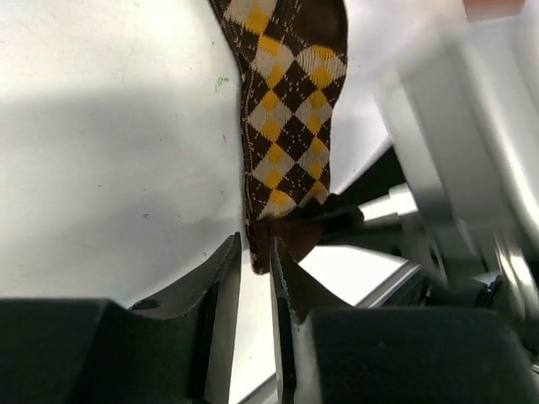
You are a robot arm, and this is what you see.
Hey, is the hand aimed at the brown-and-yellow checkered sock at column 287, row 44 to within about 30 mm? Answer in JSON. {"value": false}
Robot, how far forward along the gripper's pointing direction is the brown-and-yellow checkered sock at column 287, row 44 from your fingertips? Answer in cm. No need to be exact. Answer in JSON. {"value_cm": 10}
